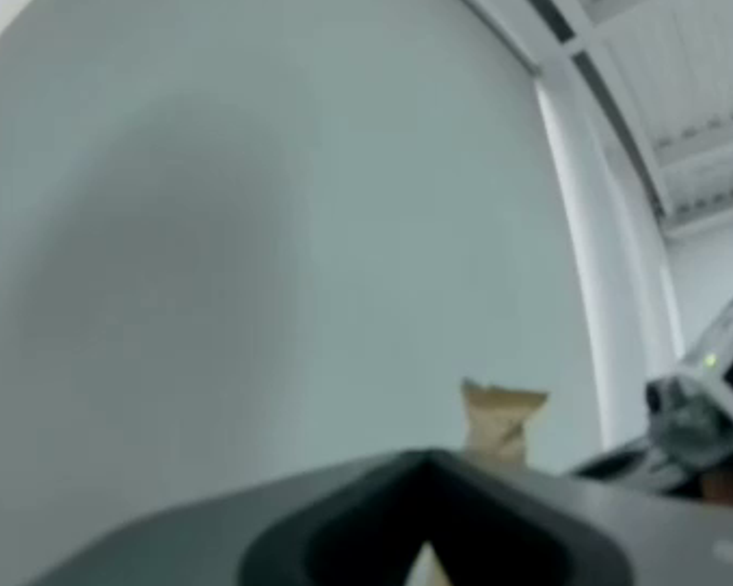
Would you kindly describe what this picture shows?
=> A blurry, upward-tilted view shows dark gripper parts at the bottom, a tan crinkled object behind them, a large pale grey-green wall, and some machinery at the right below a white ceiling.
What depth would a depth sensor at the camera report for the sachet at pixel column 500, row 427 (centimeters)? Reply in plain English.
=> The sachet at pixel column 500, row 427 lies at roughly 15.2 cm from the camera.
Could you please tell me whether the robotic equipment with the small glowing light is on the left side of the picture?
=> The equipment with the small glowing light is actually on the right side of the picture.
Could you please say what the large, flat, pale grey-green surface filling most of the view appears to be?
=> A wall or panel
